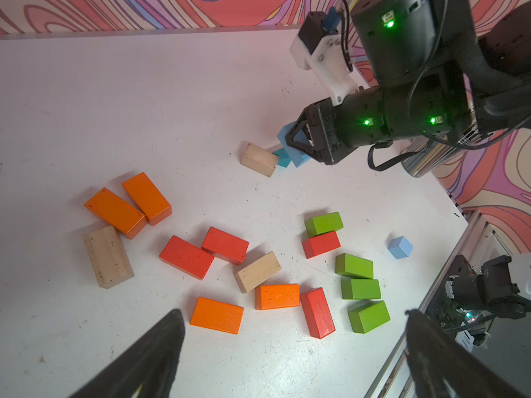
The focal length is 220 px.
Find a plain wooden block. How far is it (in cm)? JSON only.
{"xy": [103, 242], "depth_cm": 25.5}
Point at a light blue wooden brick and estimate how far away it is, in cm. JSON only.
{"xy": [400, 246], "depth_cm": 44.1}
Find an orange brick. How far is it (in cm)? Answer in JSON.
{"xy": [108, 206], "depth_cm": 27.1}
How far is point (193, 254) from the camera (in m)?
0.289
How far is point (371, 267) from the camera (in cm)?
39.3
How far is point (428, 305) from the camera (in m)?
0.447
